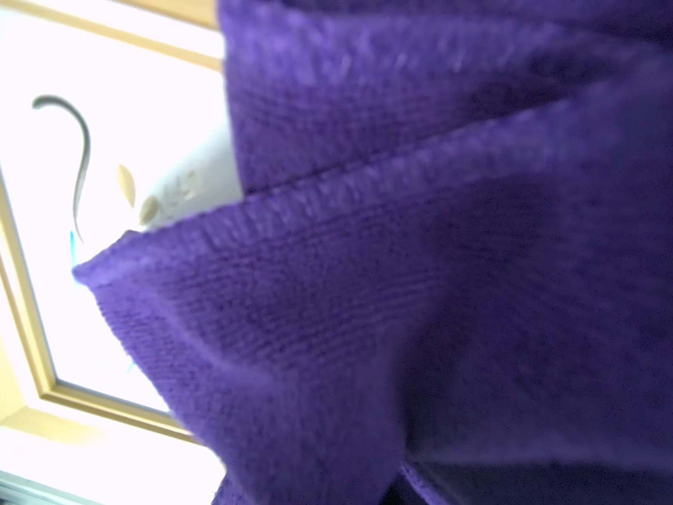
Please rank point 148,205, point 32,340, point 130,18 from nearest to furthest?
point 130,18 → point 148,205 → point 32,340

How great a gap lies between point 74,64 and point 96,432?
0.17 metres

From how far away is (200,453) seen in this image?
15.5 cm

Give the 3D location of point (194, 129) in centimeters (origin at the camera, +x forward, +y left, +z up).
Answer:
(8.4, 4.3, 3.5)

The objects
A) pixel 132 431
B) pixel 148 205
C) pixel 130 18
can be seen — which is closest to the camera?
pixel 130 18

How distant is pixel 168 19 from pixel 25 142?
64 millimetres

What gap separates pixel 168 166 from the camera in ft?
0.29

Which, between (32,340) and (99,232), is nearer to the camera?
(99,232)

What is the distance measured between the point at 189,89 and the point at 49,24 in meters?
0.04

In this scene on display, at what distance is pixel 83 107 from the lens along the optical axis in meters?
0.08

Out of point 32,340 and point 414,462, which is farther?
point 32,340

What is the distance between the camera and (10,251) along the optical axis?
3.95 inches

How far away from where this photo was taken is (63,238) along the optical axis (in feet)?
0.34

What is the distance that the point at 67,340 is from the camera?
0.414 feet

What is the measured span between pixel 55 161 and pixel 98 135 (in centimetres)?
2.1

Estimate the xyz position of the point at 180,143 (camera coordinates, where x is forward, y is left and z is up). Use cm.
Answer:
(8.6, 4.8, 3.1)

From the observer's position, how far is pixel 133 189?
9.2cm

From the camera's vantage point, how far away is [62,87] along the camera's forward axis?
0.08m

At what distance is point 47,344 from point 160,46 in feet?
0.45

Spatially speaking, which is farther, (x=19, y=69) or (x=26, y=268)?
(x=26, y=268)

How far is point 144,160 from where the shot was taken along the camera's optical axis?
88mm

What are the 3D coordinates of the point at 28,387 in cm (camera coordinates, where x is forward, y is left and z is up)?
(13.4, 14.8, -6.0)

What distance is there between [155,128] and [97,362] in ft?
0.36
